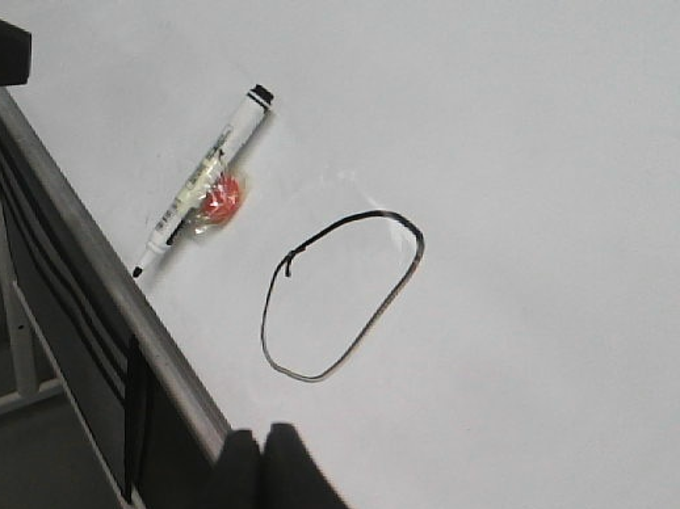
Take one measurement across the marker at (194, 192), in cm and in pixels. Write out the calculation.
Real size ~ 13.7 cm
Edge pixels: (135, 278), (265, 90)
Size in the image = sqrt((265 - 135)**2 + (278 - 90)**2) = 229 px
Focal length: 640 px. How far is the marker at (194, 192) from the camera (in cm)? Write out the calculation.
Distance from the camera = focal length * real size / size in the image = 640 * 13.7 / 229 = 38.3 cm
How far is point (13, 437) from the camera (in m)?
1.304
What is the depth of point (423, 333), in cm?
30.2
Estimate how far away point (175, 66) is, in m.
0.447
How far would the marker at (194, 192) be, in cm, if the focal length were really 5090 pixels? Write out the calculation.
Distance from the camera = focal length * real size / size in the image = 5090 * 13.7 / 229 = 304.5 cm
